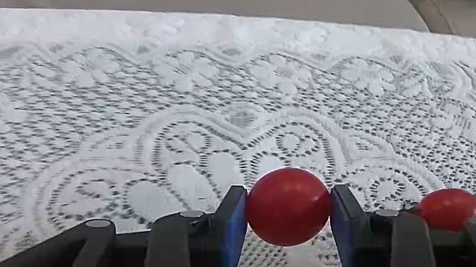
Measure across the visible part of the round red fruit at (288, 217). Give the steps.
Physical size ≈ 2.7 cm
Edge pixels: (288, 168), (288, 245)
Size in pixels = 245 − 168 = 77 px
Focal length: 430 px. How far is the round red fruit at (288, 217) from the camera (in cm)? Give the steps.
Distance = focal length × physical size ÷ size in pixels = 430 × 2.7 ÷ 77 = 15.1 cm
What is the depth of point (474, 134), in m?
0.311
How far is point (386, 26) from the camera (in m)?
0.499
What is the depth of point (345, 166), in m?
0.261
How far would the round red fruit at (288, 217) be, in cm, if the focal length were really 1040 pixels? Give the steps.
Distance = focal length × physical size ÷ size in pixels = 1040 × 2.7 ÷ 77 = 36.5 cm
